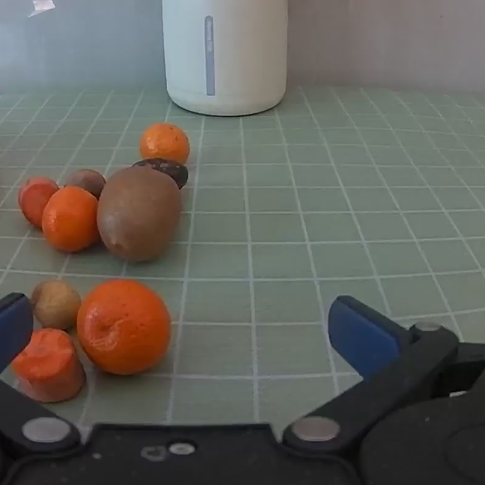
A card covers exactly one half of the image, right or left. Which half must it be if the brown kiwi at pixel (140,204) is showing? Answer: right
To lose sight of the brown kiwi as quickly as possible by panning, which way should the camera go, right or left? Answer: right
